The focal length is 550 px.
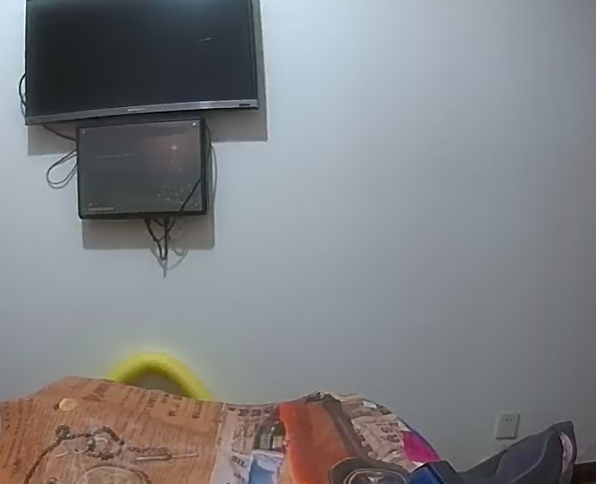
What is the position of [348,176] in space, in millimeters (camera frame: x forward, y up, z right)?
(1668, 198, 155)

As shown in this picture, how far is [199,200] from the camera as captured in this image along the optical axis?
1574mm

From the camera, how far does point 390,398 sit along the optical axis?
171.7 centimetres

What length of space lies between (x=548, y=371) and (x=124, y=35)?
5.738 ft

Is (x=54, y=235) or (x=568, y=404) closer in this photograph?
(x=54, y=235)

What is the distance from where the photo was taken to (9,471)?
0.75 m

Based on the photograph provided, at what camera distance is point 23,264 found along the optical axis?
1609 mm

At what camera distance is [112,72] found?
153.8 cm

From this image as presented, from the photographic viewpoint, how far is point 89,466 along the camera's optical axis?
0.77 metres

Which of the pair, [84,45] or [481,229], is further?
[481,229]

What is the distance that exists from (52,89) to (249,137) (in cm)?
62.0

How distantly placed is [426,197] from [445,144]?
0.18 m

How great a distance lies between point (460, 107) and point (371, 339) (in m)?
0.79

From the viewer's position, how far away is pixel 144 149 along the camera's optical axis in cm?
155.3

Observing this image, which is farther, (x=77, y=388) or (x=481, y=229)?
(x=481, y=229)

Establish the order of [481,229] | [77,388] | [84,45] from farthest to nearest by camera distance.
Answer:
[481,229]
[84,45]
[77,388]

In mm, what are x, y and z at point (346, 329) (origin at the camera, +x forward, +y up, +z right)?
(1693, -266, 152)

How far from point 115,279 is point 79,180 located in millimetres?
327

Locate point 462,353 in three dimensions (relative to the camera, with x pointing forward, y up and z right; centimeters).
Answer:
(172.4, -34.1, 54.7)

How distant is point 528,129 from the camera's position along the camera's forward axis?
1.70 metres

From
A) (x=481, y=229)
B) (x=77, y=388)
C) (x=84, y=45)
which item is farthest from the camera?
(x=481, y=229)

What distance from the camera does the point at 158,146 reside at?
5.103 feet

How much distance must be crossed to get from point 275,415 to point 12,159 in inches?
47.24
